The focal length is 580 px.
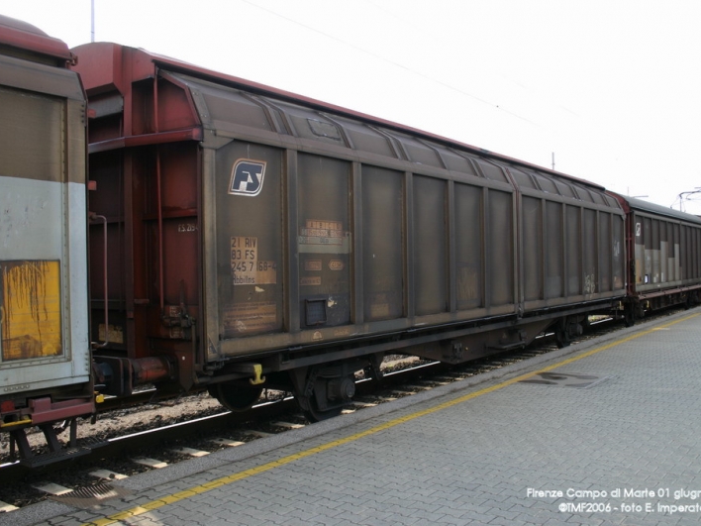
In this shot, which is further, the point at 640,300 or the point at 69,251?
the point at 640,300

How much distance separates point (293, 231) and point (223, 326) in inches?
48.2

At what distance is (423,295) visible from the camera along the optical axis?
763cm

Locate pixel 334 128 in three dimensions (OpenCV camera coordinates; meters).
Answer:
(-0.18, -1.53, 6.57)

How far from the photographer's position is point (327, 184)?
6.21 metres

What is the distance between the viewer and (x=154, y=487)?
4.21m

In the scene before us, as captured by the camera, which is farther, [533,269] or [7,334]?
[533,269]

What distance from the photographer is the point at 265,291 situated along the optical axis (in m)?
5.56

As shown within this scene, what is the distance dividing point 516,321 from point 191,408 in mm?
5495

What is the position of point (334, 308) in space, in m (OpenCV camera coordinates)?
(-0.18, 0.50, 6.31)

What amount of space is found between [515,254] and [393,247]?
3365 millimetres

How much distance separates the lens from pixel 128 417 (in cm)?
688

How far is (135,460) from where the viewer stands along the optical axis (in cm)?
539

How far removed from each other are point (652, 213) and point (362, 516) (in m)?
16.3

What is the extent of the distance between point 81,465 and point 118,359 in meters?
1.09

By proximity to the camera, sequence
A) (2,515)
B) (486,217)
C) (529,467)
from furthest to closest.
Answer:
(486,217), (529,467), (2,515)

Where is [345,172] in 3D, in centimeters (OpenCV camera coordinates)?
(-6, -100, 645)

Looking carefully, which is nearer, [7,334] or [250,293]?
[7,334]

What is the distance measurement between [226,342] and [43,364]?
1.48 meters

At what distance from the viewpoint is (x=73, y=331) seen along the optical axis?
425cm

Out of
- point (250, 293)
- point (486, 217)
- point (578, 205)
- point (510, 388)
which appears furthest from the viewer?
point (578, 205)

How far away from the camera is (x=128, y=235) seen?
5.45 m

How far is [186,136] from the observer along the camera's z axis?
4.93 metres
